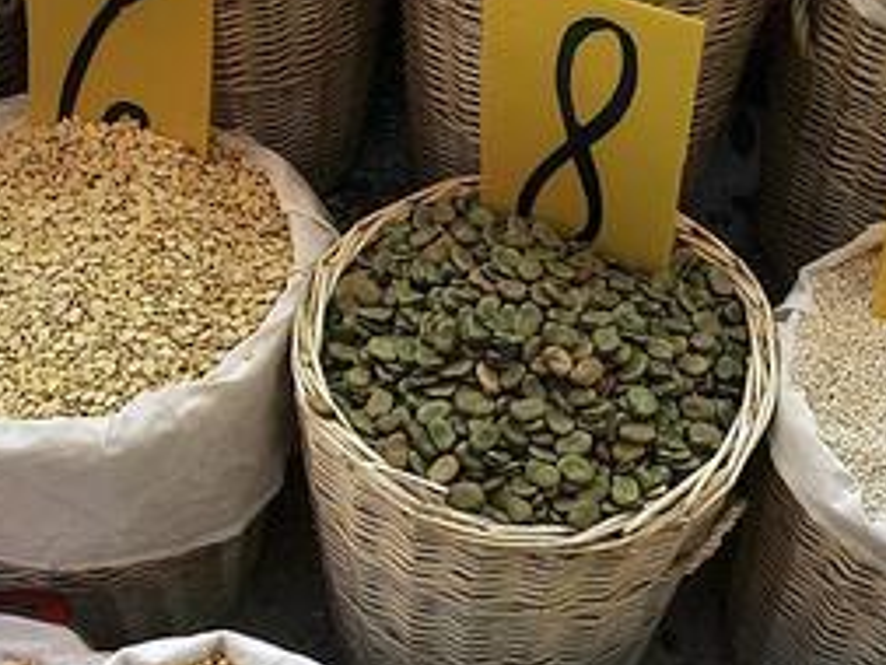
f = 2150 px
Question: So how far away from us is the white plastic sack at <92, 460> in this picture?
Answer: 5.1 feet

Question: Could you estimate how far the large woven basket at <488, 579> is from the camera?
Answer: 5.1 feet

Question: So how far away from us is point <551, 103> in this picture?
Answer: 5.2 feet

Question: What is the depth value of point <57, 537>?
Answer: 5.3 feet

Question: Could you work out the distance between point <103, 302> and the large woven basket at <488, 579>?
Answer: 1.2 feet

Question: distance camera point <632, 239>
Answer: 5.5 feet

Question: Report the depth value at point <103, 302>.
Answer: 5.3 feet

